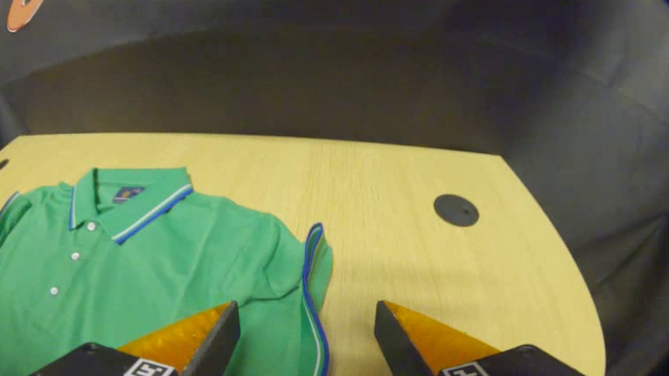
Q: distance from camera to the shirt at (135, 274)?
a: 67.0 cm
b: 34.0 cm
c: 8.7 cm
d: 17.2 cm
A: d
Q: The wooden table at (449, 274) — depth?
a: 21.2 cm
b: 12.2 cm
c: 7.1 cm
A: a
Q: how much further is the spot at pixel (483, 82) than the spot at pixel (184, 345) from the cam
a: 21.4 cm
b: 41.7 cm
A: a
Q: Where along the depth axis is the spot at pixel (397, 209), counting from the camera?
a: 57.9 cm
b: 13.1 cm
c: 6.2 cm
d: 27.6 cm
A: d
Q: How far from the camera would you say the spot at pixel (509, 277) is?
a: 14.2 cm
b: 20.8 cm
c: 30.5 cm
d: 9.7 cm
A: b
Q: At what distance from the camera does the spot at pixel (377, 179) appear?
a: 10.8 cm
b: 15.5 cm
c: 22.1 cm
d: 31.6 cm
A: d
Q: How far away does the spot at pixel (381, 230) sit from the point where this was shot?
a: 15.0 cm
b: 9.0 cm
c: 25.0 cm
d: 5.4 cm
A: c
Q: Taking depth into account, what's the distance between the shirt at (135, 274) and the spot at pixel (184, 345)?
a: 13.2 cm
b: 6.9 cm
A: a
